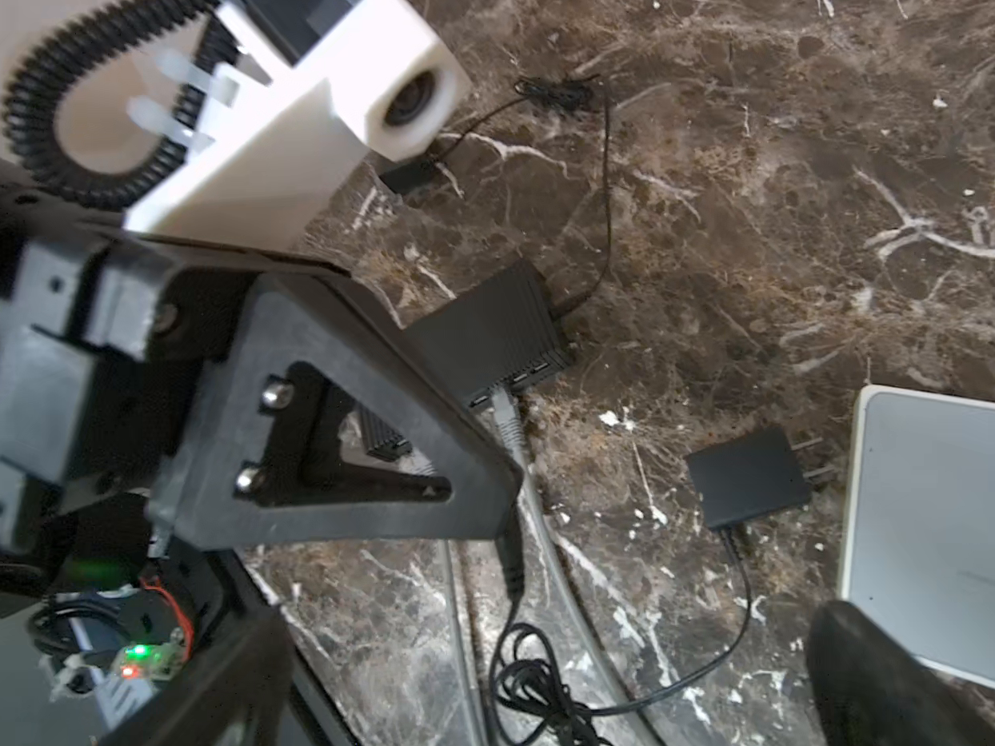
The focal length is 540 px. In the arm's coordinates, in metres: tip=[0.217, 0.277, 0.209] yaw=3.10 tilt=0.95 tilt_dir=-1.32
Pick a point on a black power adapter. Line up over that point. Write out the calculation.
Black power adapter: pixel (749, 478)
Going straight down, the gripper lands at: (697, 602)
Offset right in the image ~ 0.033 m
Offset up in the image ~ 0.049 m
Image right, in the arm's axes = (cos(yaw), sin(yaw)) = (cos(3.10), sin(3.10)) = (-0.999, 0.042)
Image up, in the arm's axes = (-sin(yaw), cos(yaw)) = (-0.042, -0.999)
Move = offset right * image right + offset up * image up = 0.033 * (-0.999, 0.042) + 0.049 * (-0.042, -0.999) = (-0.035, -0.048) m
Goal = tip + move = (0.217, 0.277) + (-0.035, -0.048) = (0.182, 0.229) m
Length of the move = sqrt((-0.035)**2 + (-0.048)**2) = 0.059 m
Lined up before moving (within 0.02 m)? 0.059 >= 0.02, so no
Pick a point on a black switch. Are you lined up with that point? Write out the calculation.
Black switch: pixel (499, 330)
Going straight down, the gripper lands at: (697, 602)
Offset right in the image ~ -0.098 m
Offset up in the image ~ 0.139 m
Image right, in the arm's axes = (cos(yaw), sin(yaw)) = (cos(3.10), sin(3.10)) = (-0.999, 0.042)
Image up, in the arm's axes = (-sin(yaw), cos(yaw)) = (-0.042, -0.999)
Move = offset right * image right + offset up * image up = -0.098 * (-0.999, 0.042) + 0.139 * (-0.042, -0.999) = (0.092, -0.143) m
Goal = tip + move = (0.217, 0.277) + (0.092, -0.143) = (0.309, 0.134) m
Length of the move = sqrt(0.092**2 + (-0.143)**2) = 0.170 m
Lined up (within 0.02 m)? 0.170 >= 0.02, so no
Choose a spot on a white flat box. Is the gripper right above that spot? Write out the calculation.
White flat box: pixel (949, 542)
Going straight down, the gripper lands at: (697, 602)
Offset right in the image ~ 0.106 m
Offset up in the image ~ 0.021 m
Image right, in the arm's axes = (cos(yaw), sin(yaw)) = (cos(3.10), sin(3.10)) = (-0.999, 0.042)
Image up, in the arm's axes = (-sin(yaw), cos(yaw)) = (-0.042, -0.999)
Move = offset right * image right + offset up * image up = 0.106 * (-0.999, 0.042) + 0.021 * (-0.042, -0.999) = (-0.107, -0.017) m
Goal = tip + move = (0.217, 0.277) + (-0.107, -0.017) = (0.110, 0.260) m
Length of the move = sqrt((-0.107)**2 + (-0.017)**2) = 0.108 m
Lined up (within 0.02 m)? 0.108 >= 0.02, so no
